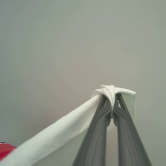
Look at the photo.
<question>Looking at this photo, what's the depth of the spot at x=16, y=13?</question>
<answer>Close to 355 millimeters.</answer>
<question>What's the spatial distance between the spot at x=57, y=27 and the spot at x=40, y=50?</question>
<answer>They're about 95 millimeters apart.</answer>
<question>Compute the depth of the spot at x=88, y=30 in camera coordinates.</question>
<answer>Close to 292 millimeters.</answer>
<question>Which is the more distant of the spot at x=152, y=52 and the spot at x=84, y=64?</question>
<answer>The spot at x=84, y=64 lies farther out.</answer>
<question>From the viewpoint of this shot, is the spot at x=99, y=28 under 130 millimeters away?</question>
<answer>no</answer>
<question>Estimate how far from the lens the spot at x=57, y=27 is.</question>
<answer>Somewhere near 312 millimeters.</answer>
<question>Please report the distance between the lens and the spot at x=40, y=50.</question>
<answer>That's 369 millimeters.</answer>
